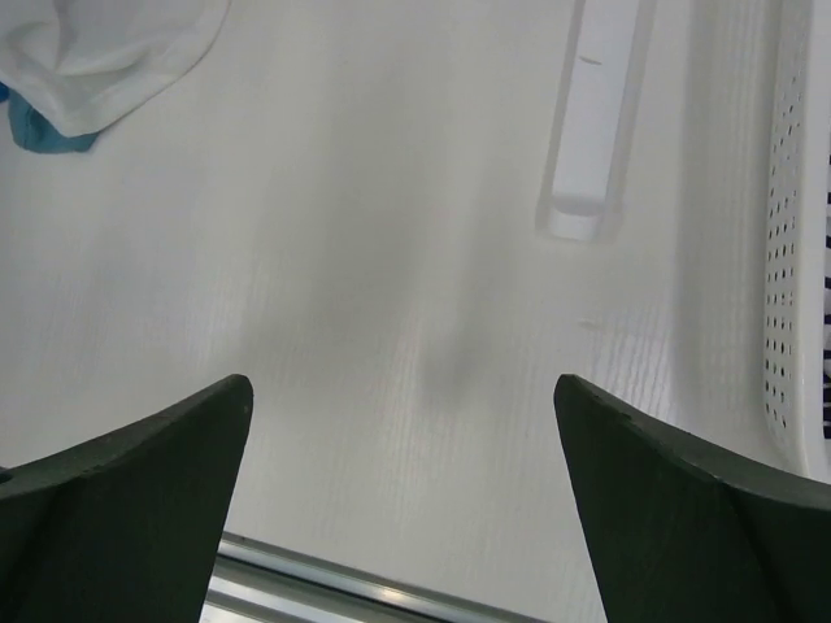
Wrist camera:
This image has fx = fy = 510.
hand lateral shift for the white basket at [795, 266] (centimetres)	right by 16
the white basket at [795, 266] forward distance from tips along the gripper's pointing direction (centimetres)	7
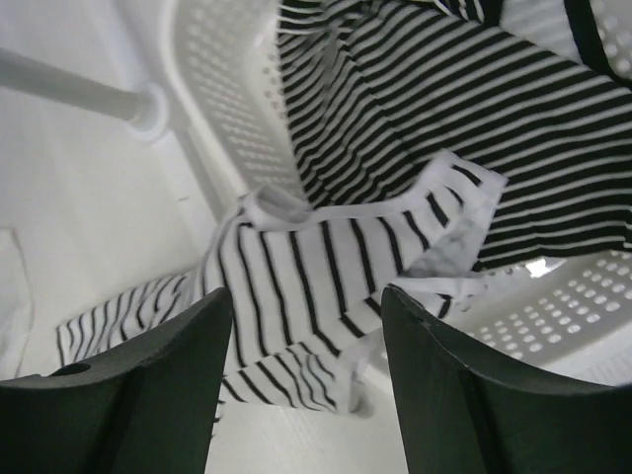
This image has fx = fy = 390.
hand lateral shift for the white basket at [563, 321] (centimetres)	right by 16
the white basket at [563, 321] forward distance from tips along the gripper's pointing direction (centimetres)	3
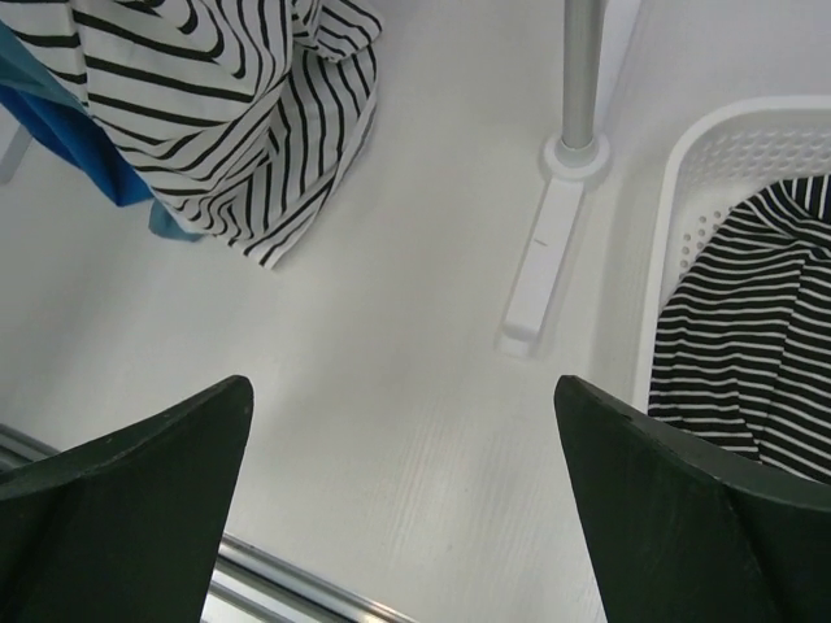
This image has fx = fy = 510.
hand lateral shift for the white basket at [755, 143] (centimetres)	right by 26
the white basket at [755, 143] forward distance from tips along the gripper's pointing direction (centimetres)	26
